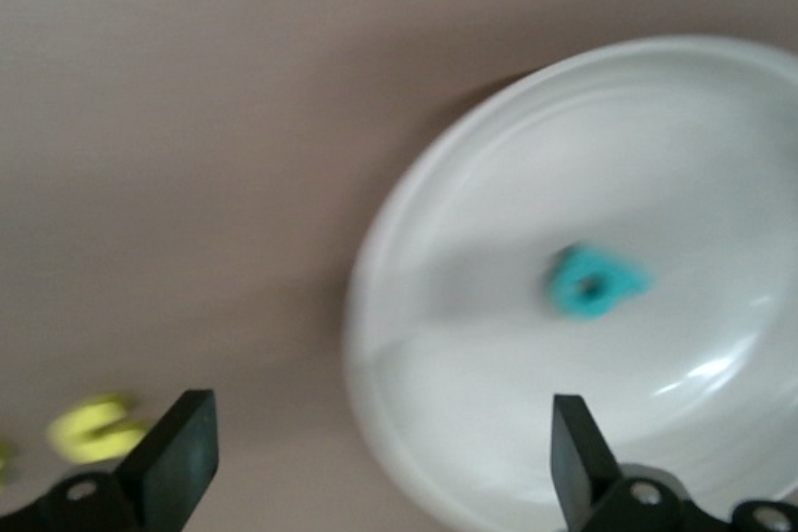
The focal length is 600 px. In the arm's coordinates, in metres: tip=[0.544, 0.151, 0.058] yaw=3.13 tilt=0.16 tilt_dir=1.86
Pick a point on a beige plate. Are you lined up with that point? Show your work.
Beige plate: at (797, 127)
Spot straight below the gripper: (389, 330)
Error right in the image ≈ 0.138 m
Error up in the image ≈ 0.067 m
Image right, in the arm's axes = (cos(yaw), sin(yaw)) = (cos(3.13), sin(3.13)) = (-1.000, 0.012)
Image up, in the arm's axes = (-sin(yaw), cos(yaw)) = (-0.012, -1.000)
Move = error right × image right + error up × image up = 0.138 × (-1.000, 0.012) + 0.067 × (-0.012, -1.000) = (-0.139, -0.065) m
New position = tip + move = (0.544, 0.151) + (-0.139, -0.065) = (0.405, 0.086) m
Length of the move = √((-0.139)² + (-0.065)²) = 0.153 m
Lined up (within 0.02 m)? 0.153 ≥ 0.02, so no
